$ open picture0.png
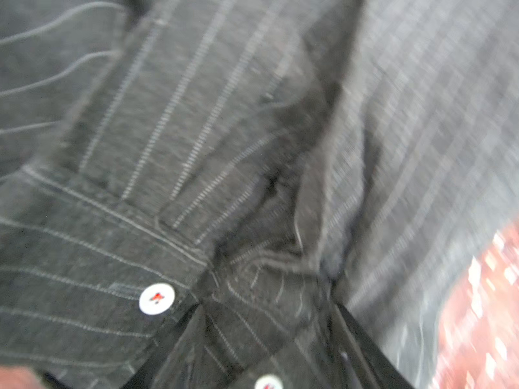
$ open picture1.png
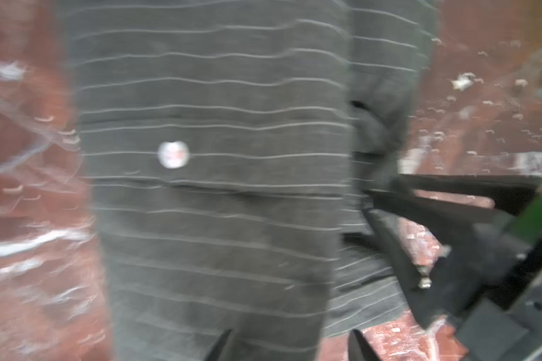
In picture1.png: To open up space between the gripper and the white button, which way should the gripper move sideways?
right
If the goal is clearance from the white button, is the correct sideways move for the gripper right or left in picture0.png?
right
